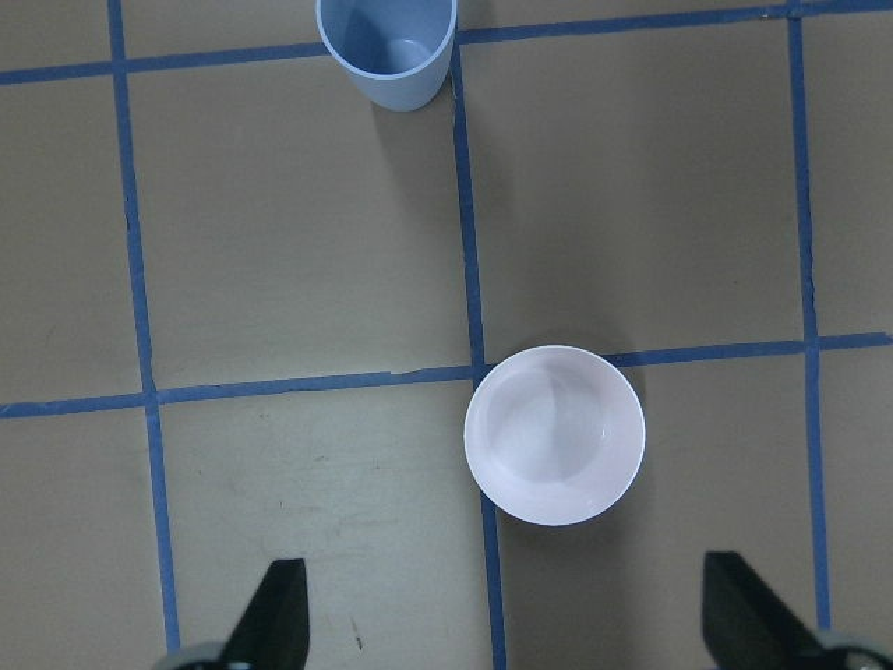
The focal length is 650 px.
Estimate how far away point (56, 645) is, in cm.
48.8
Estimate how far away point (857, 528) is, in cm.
47.5
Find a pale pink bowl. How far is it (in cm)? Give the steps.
Location: (554, 434)
Opposite edges: (490, 371), (619, 499)
Size in the image = sqrt((619 - 490)^2 + (499 - 371)^2) = 182 px
Real size: about 12.2 cm
Depth = focal length * real size / size in the image = 650 * 12.2 / 182 = 43.6 cm
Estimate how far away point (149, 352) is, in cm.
47.9
